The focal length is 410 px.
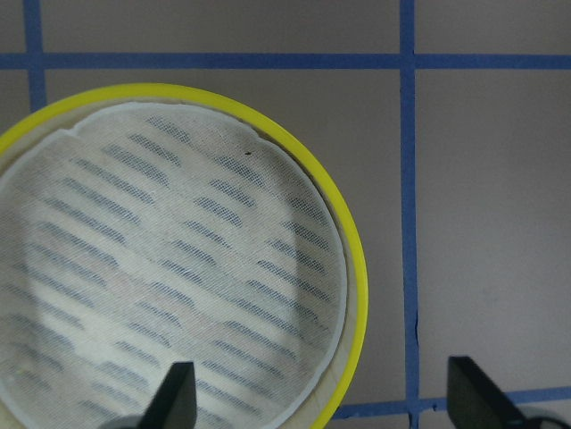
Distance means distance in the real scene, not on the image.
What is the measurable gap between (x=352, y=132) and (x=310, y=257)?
0.286 ft

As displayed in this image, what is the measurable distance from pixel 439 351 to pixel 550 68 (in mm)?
209

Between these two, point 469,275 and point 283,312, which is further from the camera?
point 469,275

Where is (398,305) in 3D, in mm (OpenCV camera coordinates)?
(74, 64, 283)

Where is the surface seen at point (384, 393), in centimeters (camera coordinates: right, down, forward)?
(6.6, 12.7, 28.8)

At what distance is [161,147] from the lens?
239 mm

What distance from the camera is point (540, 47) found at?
27.7cm

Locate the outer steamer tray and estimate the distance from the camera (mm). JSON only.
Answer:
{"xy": [169, 278], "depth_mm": 246}

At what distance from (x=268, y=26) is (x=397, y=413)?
10.83 inches

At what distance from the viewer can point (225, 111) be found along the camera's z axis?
220 millimetres

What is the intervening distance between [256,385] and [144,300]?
0.086 metres

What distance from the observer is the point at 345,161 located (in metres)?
0.271

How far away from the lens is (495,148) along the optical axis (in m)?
0.280

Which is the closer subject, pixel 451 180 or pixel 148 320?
pixel 148 320

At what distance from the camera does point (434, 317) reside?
0.287m

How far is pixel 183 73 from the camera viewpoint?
10.14 inches

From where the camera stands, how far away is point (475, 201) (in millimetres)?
282

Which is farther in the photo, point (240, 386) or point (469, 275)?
point (469, 275)
